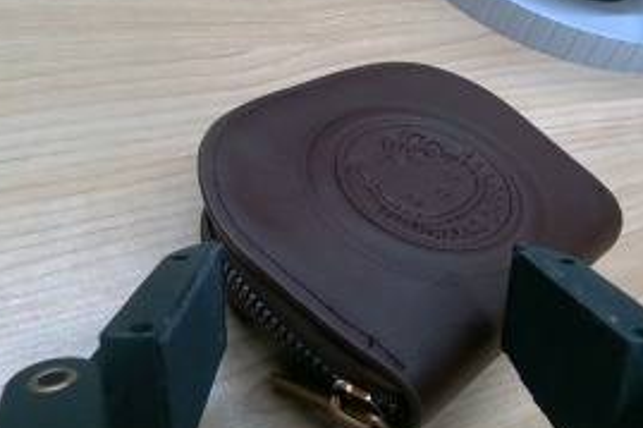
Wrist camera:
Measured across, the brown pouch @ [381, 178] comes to eight centimetres.
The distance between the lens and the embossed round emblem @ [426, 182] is thirteen centimetres.
